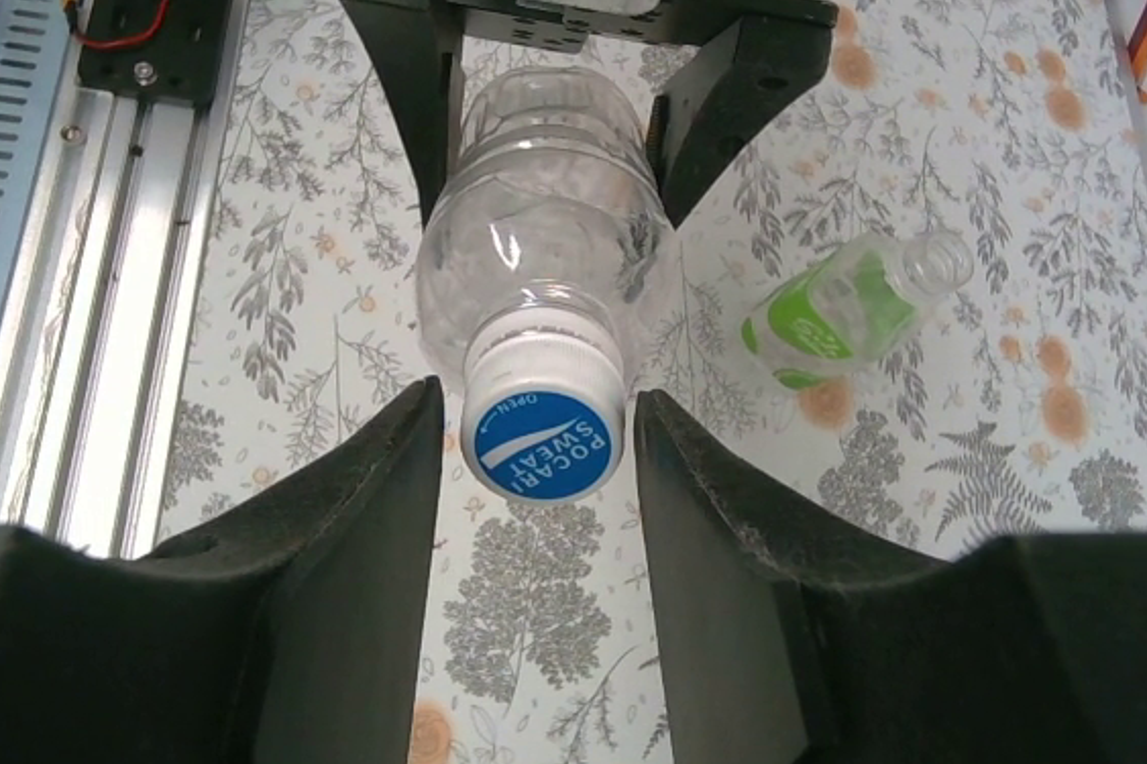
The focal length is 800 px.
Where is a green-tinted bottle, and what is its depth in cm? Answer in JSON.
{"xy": [834, 306], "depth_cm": 40.7}
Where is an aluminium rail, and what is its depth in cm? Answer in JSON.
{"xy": [15, 288], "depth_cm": 40.5}
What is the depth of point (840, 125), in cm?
58.5
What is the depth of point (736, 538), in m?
0.079
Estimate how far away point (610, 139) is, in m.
0.209
